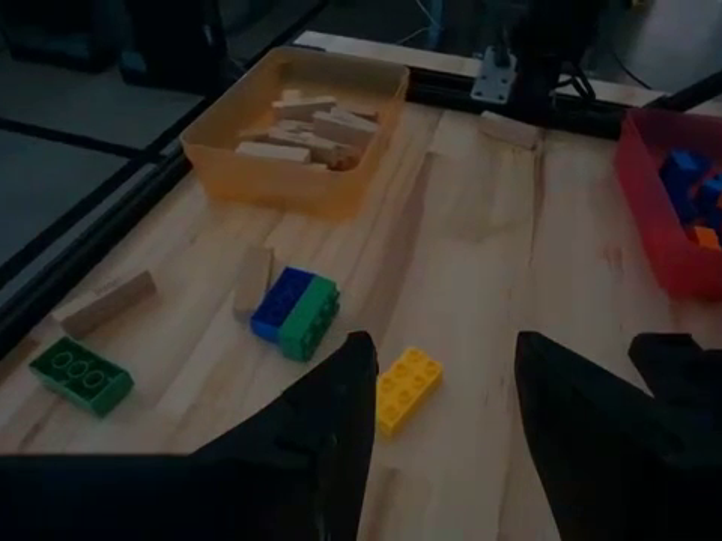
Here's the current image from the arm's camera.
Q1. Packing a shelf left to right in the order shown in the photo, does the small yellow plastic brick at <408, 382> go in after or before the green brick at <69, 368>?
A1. After.

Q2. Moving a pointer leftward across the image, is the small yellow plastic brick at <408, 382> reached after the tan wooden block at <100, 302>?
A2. No.

